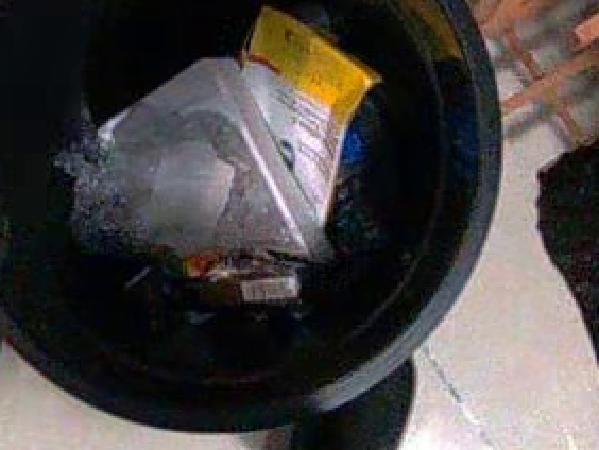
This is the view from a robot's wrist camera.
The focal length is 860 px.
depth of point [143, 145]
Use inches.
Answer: 20.1 inches, roughly.
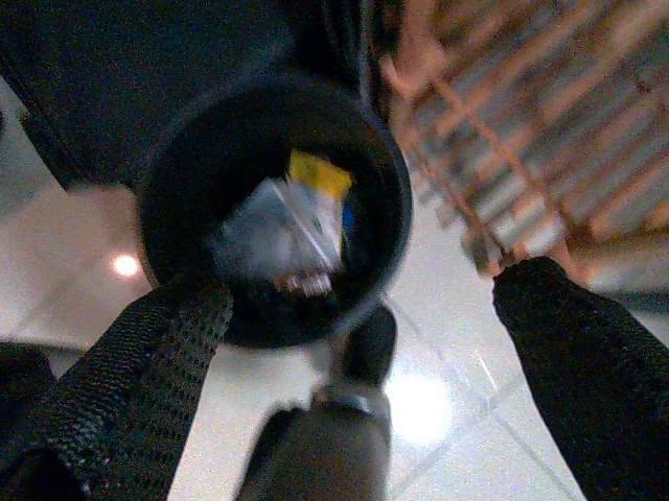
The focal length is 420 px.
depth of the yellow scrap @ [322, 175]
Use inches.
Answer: 18.1 inches, roughly.
